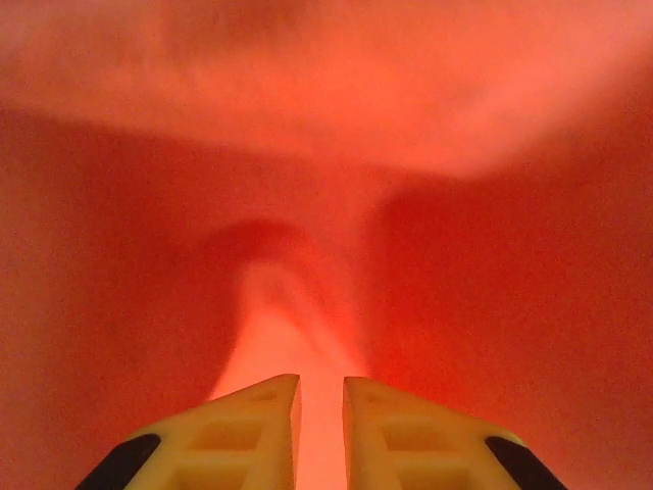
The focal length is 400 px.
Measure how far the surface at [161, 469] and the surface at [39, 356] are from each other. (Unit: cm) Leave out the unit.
5.5
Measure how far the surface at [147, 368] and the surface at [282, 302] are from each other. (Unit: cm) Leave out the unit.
3.8
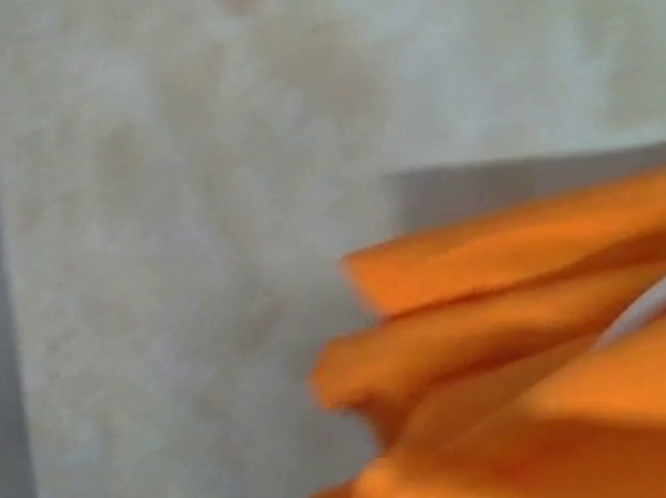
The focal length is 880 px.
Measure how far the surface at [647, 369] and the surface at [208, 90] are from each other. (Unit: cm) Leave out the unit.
24.1
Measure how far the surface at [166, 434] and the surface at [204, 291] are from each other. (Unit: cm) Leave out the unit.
10.0
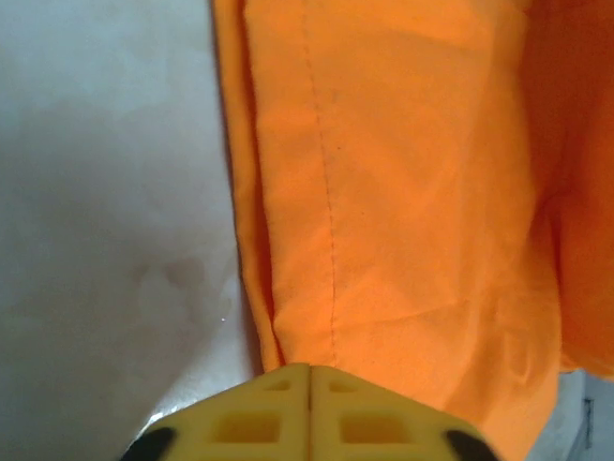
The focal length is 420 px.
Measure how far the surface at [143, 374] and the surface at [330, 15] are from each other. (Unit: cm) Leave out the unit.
10.4
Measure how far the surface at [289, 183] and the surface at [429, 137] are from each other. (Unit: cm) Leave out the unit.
7.2
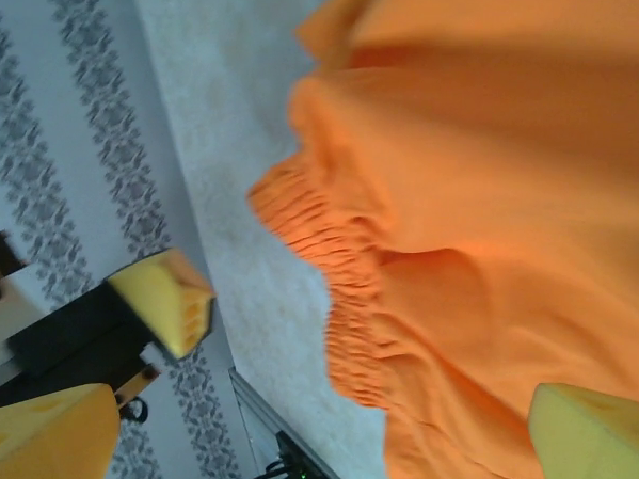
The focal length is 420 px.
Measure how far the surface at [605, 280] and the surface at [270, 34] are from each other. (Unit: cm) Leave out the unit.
28.2
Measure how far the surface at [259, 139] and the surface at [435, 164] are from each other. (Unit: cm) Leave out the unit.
25.0
